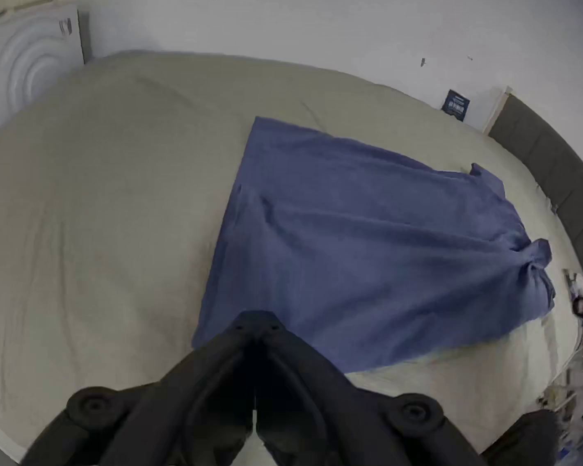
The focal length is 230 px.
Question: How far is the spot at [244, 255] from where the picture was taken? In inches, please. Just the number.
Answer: 8.1

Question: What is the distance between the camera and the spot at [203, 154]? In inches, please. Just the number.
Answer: 10.8

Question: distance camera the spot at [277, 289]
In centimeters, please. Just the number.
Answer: 19.3

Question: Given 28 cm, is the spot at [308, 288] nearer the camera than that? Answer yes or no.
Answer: Yes

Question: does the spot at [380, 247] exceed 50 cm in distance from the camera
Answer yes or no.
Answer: No

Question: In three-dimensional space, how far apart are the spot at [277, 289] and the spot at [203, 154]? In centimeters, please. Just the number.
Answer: 19.9

